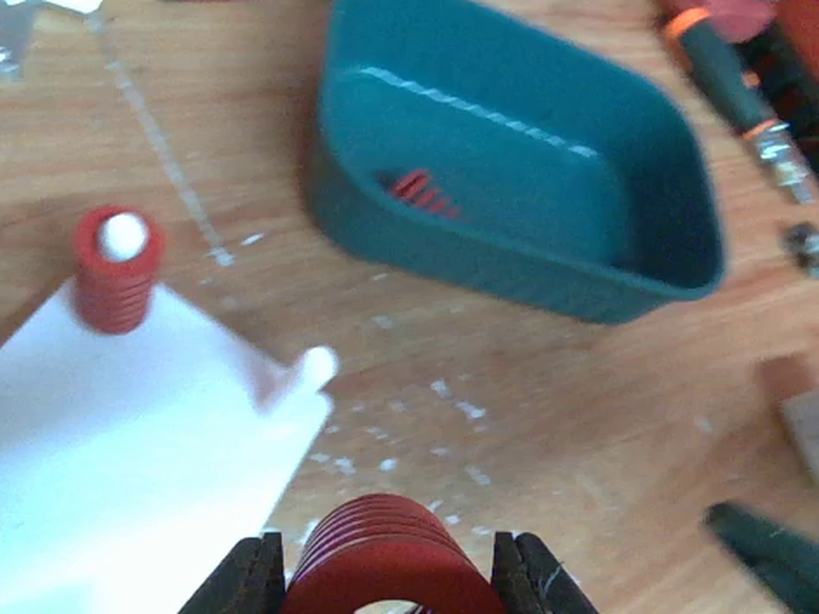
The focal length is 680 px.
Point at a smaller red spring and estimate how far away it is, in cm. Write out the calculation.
Pixel: (117, 270)
Edge pixels: (75, 269), (159, 269)
Size in the image = 159 - 75 = 84 px
Real size ≈ 2.8 cm
Distance = focal length · real size / size in the image = 680 · 2.8 / 84 = 22.7 cm
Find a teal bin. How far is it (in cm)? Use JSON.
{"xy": [513, 279], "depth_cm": 35.0}
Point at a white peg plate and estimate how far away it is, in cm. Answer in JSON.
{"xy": [79, 479], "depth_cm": 24.5}
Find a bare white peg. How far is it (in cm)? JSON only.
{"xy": [315, 367], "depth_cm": 23.7}
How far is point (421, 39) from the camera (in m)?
0.396
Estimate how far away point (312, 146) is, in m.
0.321
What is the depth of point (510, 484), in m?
0.336
